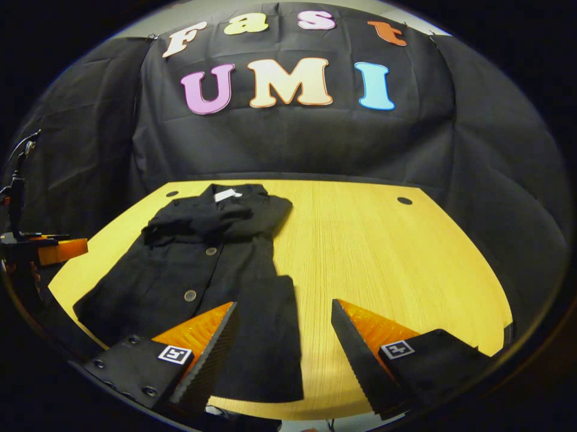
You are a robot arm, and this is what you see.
> What is the depth value of the spot at 193,104?
75.1 centimetres
> depth from camera for the spot at 335,204
55.5 centimetres
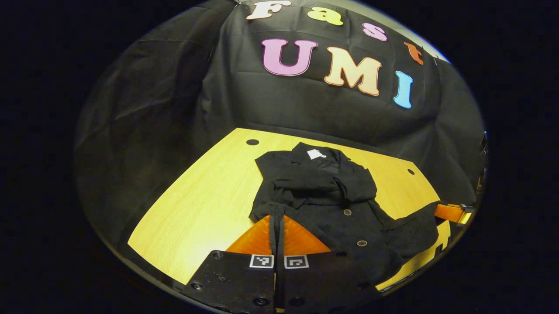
> What is the depth value of the spot at 202,208?
25.5 centimetres
> depth from camera for the spot at 314,183
29.5 centimetres
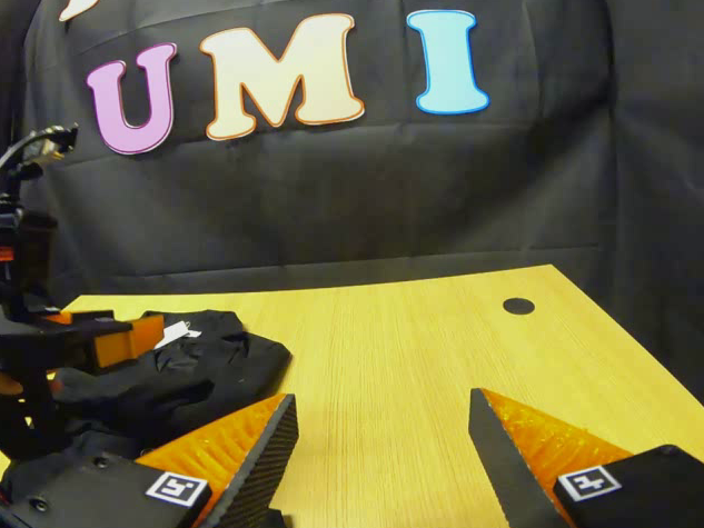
> What is the depth value of the spot at 419,165?
77.8 centimetres
> depth from camera for the spot at 446,366
44.0 centimetres
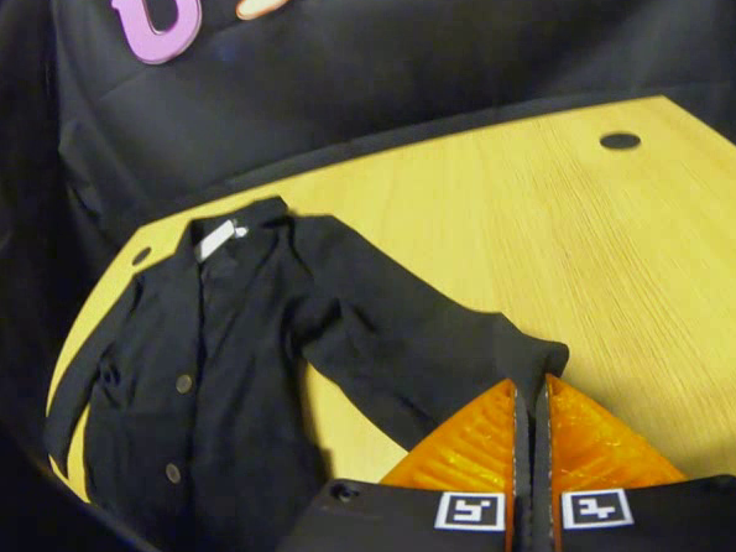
> What is the depth value of the spot at 478,238?
37.6 centimetres
> depth from camera for the spot at 710,41
47.3 centimetres
